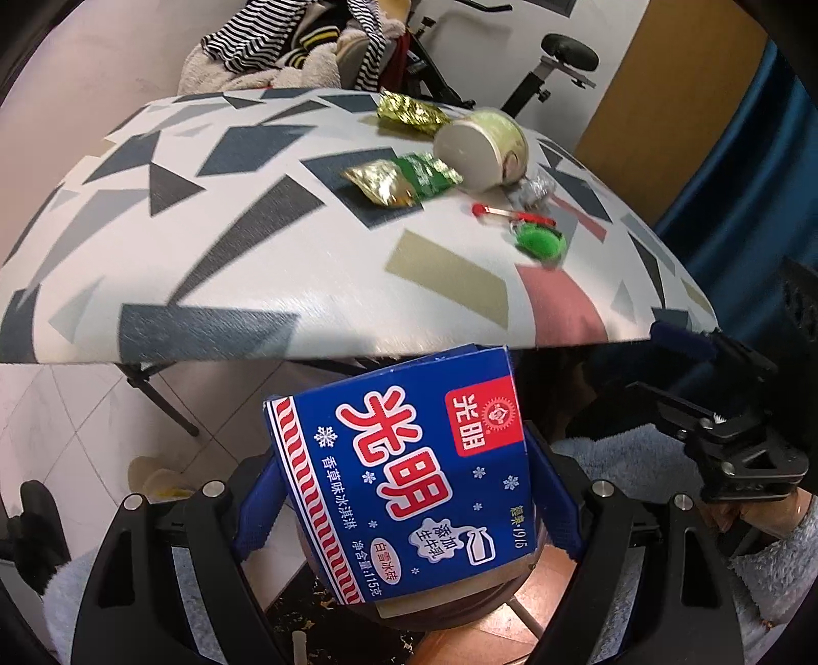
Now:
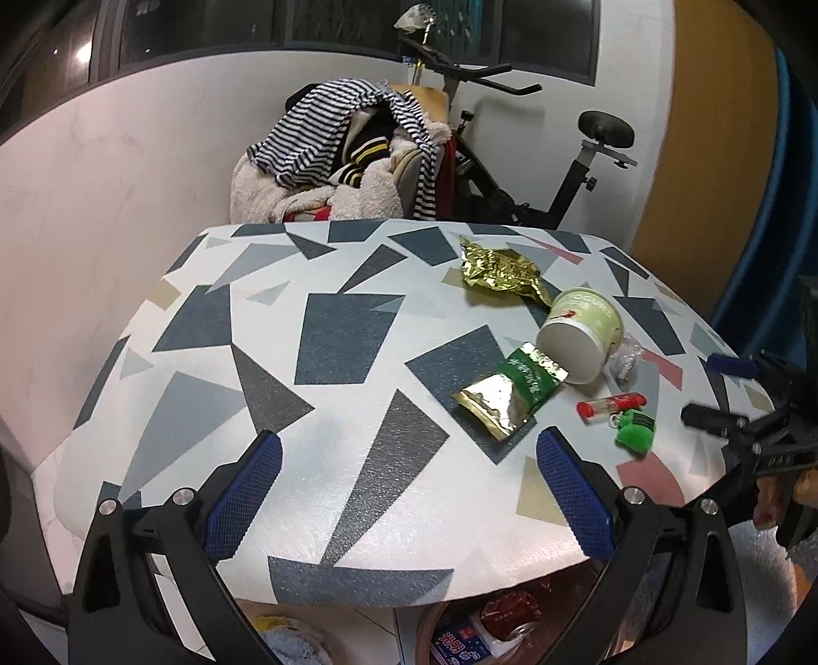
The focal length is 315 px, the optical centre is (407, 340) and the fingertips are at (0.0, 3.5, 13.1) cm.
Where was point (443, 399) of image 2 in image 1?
[330, 184]
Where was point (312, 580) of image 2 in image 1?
[153, 323]
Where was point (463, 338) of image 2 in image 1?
[365, 152]
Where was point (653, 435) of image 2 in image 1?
[559, 243]
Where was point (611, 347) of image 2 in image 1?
[510, 156]
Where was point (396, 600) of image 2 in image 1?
[233, 347]
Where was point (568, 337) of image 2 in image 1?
[464, 140]
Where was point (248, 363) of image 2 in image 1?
[160, 171]
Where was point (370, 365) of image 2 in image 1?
[268, 161]
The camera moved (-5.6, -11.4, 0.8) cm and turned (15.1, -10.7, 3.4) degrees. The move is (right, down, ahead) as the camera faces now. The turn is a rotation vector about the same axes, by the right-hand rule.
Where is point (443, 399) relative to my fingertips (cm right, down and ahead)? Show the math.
Match in image 1: (330, 184)
Lens distortion: too large to triangulate
Depth by eye ≈ 26.7 cm
Right of the camera ≈ 3.2 cm
Down from the camera ≈ 5.1 cm
Offset = (right, down, depth) − fingertips = (3.2, 5.1, 26.7) − (0.0, 3.5, 13.1) = (3.2, 1.6, 13.6) cm
Between the fingers? no
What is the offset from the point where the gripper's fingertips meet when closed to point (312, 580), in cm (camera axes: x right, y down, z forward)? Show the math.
Match in image 1: (153, 323)
Lens distortion: too large to triangulate
Depth by eye ≈ 14.9 cm
Right of the camera ≈ -6.0 cm
Down from the camera ≈ 15.2 cm
Offset = (right, down, depth) − fingertips = (-6.0, 15.2, 14.9) − (0.0, 3.5, 13.1) = (-6.0, 11.7, 1.8) cm
Between the fingers? no
